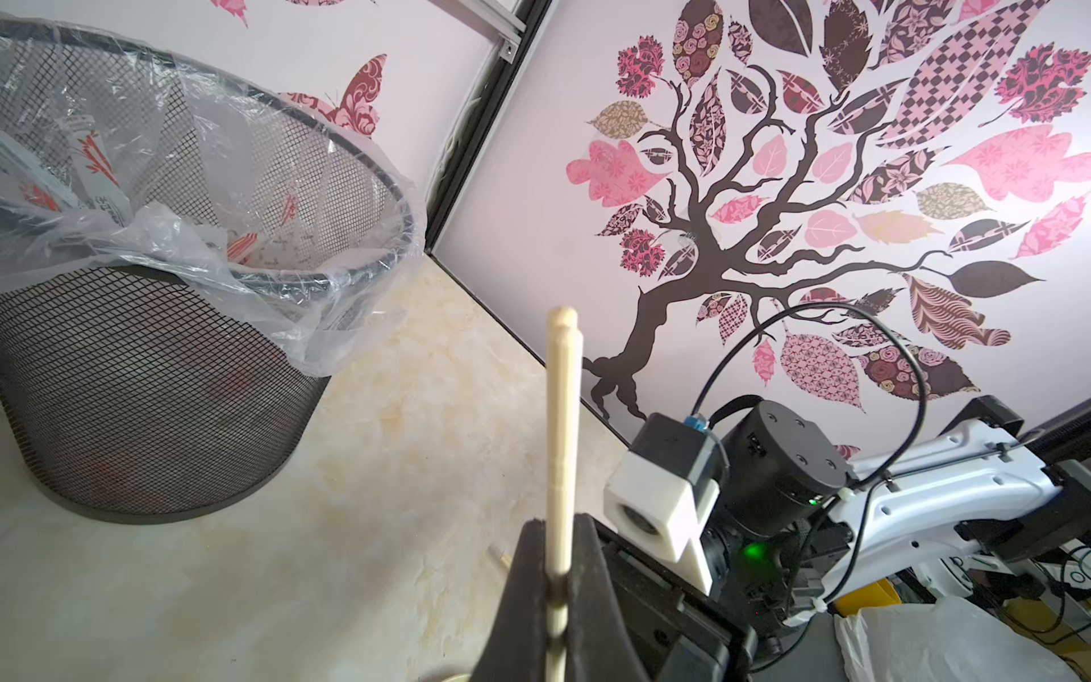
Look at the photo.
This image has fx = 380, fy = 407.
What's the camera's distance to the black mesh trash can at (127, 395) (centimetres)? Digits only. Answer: 21
